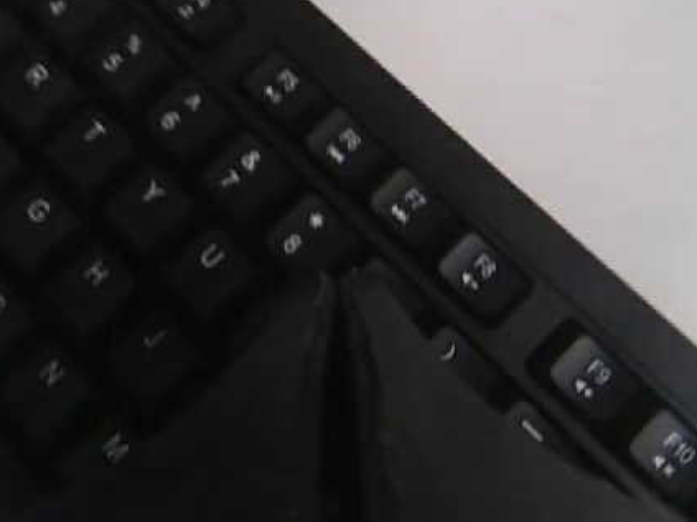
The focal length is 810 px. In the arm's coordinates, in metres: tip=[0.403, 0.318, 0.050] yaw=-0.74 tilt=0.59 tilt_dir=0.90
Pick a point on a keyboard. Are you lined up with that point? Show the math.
Keyboard: at (86, 132)
Spot straight below the gripper: (337, 364)
Offset right in the picture ~ -0.054 m
Offset up in the picture ~ 0.047 m
Picture right, in the arm's axes = (cos(yaw), sin(yaw)) = (cos(-0.74), sin(-0.74)) = (0.738, -0.674)
Picture up, in the arm's axes = (-sin(yaw), cos(yaw)) = (0.674, 0.738)
Move = offset right * picture right + offset up * picture up = -0.054 * (0.738, -0.674) + 0.047 * (0.674, 0.738) = (-0.008, 0.071) m
New position = tip + move = (0.403, 0.318) + (-0.008, 0.071) = (0.395, 0.389) m
Length of the move = sqrt((-0.008)**2 + 0.071**2) = 0.071 m
Lined up (within 0.02 m)? 0.071 >= 0.02, so no
